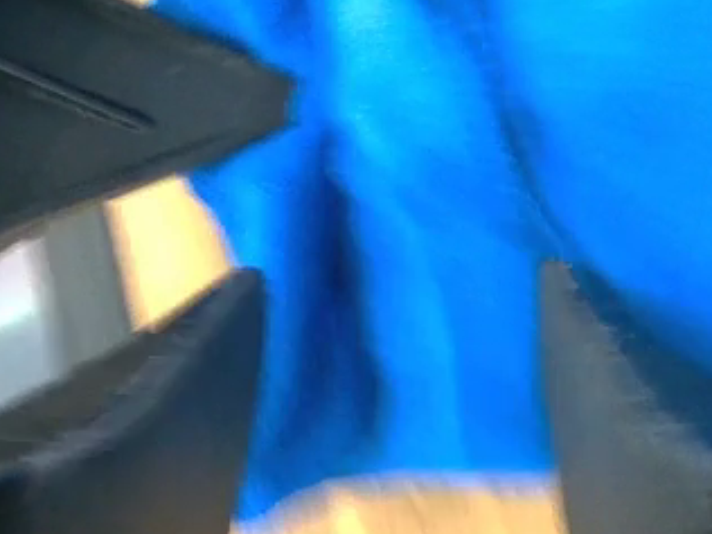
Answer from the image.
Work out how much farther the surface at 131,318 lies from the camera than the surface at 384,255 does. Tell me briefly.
19.8 cm.
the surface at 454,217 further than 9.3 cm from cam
Yes
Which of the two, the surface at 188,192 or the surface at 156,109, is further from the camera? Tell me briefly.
Looks like the surface at 188,192.
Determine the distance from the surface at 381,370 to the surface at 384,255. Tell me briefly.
Close to 2.8 cm.
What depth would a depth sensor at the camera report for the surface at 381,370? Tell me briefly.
Depth: 20.8 cm.
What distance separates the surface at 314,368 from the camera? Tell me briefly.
I'd estimate 21.5 cm.
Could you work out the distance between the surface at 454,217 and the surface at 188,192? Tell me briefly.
Around 16.2 cm, point to point.
